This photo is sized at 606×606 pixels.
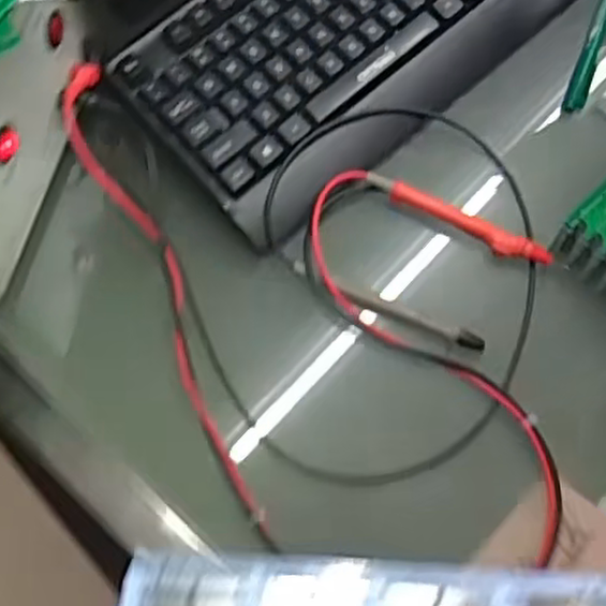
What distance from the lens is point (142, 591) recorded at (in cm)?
21.1

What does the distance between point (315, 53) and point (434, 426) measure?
25.4cm

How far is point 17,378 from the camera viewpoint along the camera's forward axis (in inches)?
18.76

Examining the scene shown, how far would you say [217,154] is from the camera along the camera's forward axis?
493 mm

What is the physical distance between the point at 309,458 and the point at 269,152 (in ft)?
0.638

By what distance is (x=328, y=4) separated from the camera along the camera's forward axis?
52.2cm

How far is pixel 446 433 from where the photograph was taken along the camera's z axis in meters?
0.464

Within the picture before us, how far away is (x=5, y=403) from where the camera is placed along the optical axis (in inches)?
18.12

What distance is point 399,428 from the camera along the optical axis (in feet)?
1.528

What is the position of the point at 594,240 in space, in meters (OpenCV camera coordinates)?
(0.179, -0.037, 0.471)

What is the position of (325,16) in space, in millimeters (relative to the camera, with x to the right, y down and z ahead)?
(15, -187, 520)

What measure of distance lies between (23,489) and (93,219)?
0.811ft

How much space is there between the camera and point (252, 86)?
0.506 metres

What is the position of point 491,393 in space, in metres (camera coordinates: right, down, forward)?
(0.117, 0.057, 0.468)

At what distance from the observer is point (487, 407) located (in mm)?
468

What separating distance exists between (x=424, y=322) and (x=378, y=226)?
207 mm
